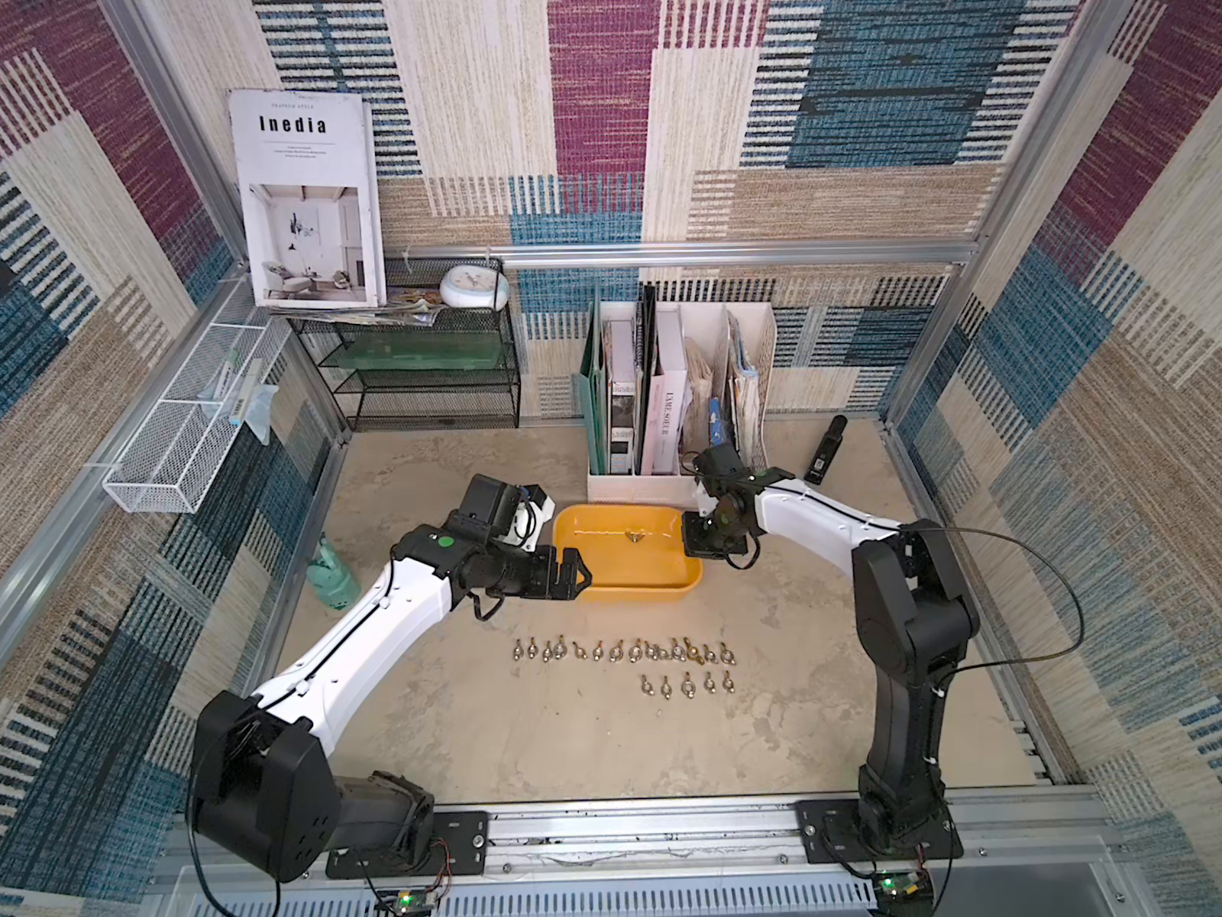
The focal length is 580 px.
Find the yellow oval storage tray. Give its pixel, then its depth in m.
(634, 545), 1.035 m
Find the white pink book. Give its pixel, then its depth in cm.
(664, 395), 96.8 cm
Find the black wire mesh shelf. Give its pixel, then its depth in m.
(459, 368), 0.947 m
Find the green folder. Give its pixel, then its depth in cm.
(593, 377), 86.5 cm
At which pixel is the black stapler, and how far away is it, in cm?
(829, 448), 113.8 cm
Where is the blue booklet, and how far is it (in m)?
(715, 407), 1.014 m
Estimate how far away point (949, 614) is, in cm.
53.9
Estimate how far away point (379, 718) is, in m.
0.851
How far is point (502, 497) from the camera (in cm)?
65.8
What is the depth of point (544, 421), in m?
1.263
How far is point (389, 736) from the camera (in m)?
0.839
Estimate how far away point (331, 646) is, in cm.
47.4
